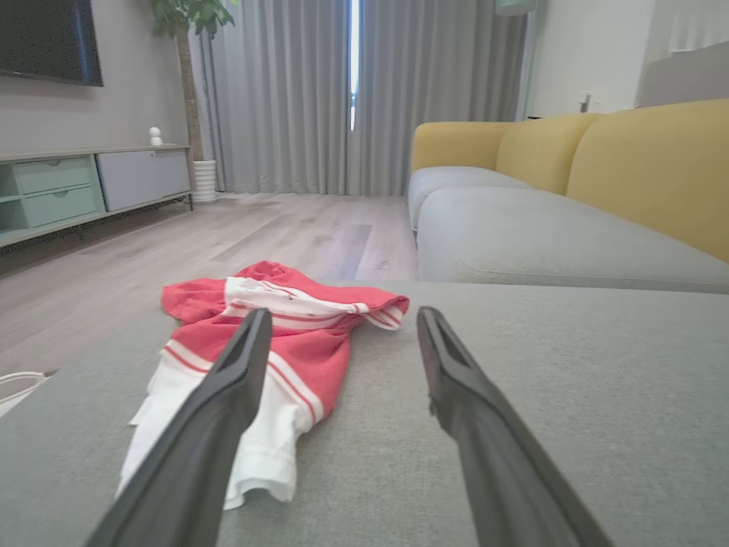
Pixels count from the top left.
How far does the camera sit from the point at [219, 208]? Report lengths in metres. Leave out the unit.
3.051
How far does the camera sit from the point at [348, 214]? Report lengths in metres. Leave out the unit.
2.892
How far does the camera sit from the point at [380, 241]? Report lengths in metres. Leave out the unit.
2.179
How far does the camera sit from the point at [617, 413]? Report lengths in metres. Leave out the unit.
0.260
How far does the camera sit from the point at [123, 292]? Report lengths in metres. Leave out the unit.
1.402
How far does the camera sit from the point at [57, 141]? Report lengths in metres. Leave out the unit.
2.053
